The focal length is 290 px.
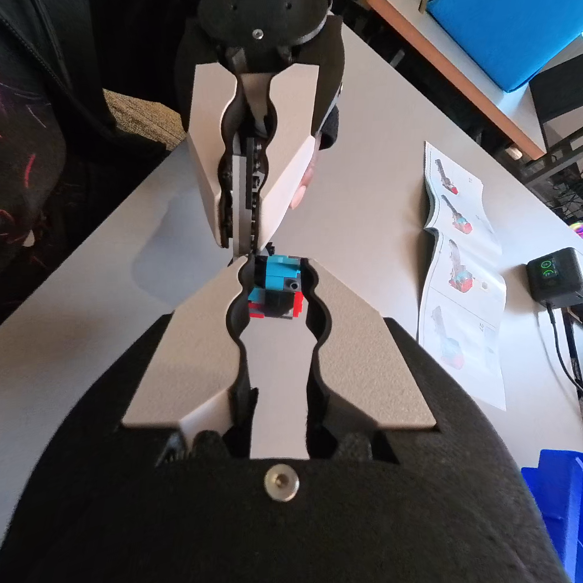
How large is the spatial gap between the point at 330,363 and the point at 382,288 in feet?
0.775

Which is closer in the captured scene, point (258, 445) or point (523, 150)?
point (258, 445)

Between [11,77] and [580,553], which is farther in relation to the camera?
[580,553]

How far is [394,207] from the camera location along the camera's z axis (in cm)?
36.1

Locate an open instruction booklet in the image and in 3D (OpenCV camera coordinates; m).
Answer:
(458, 277), at (0.199, -0.016, 0.347)

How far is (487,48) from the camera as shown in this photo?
913 mm

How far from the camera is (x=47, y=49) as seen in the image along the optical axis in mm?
172

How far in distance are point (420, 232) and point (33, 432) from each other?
0.400 m

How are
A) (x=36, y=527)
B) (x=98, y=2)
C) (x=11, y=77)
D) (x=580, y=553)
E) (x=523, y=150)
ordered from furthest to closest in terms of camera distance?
1. (x=523, y=150)
2. (x=580, y=553)
3. (x=98, y=2)
4. (x=11, y=77)
5. (x=36, y=527)

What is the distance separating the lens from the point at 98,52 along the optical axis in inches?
9.30

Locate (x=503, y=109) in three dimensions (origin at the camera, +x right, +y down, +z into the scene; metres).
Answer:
(0.663, -0.564, 0.908)

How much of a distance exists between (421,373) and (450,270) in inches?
12.15

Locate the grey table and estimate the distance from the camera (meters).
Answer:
[366, 166], 0.365 meters

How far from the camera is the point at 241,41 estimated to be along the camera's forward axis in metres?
0.152

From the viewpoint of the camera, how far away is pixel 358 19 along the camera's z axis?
108.5 cm

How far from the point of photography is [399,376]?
3.03 inches

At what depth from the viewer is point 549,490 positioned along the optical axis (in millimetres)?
249

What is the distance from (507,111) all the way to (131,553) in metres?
1.275

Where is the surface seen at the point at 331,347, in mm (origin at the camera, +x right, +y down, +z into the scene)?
(12, 17, 84)
